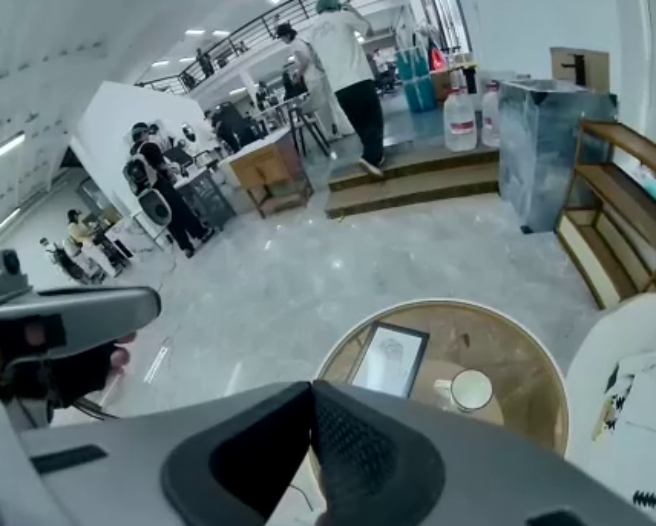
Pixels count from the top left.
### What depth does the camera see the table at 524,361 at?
Approx. 0.43 meters

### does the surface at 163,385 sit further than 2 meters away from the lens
Nope

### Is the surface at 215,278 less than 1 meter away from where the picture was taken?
Nope

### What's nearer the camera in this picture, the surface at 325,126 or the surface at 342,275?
The surface at 342,275

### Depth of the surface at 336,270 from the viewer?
Approx. 1.53 meters

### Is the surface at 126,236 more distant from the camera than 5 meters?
Nope

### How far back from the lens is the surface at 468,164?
Approx. 1.74 meters

